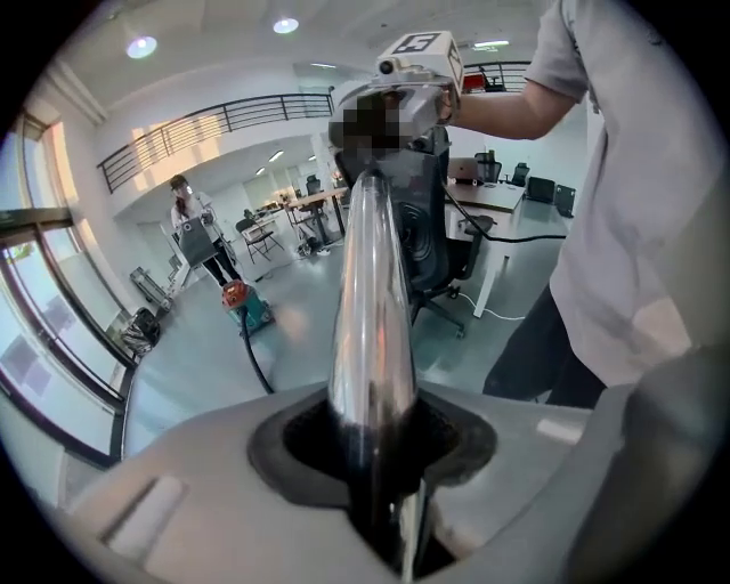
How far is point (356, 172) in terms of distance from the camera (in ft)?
2.043

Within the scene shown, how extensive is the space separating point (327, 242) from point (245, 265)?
169.4 cm

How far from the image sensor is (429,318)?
1.178m

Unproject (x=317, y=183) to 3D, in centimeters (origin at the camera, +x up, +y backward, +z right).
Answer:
(267.3, -366.2, -121.9)

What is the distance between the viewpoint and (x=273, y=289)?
6.280ft

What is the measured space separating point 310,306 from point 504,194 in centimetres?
175.4

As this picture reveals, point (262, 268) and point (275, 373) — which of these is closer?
point (275, 373)

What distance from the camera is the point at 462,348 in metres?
0.950

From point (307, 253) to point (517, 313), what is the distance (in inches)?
101.35

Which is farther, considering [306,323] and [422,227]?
[306,323]

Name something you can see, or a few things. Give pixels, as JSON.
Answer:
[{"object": "tube", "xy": [371, 319]}]

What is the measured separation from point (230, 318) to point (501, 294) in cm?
264.9

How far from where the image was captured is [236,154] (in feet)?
9.385

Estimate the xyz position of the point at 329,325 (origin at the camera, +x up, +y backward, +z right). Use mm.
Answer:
(-248, -1315, -306)

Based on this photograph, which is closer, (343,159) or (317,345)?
(343,159)

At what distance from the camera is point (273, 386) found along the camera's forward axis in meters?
0.958

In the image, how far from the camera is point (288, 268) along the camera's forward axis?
2.277 meters

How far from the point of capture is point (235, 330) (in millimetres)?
1450
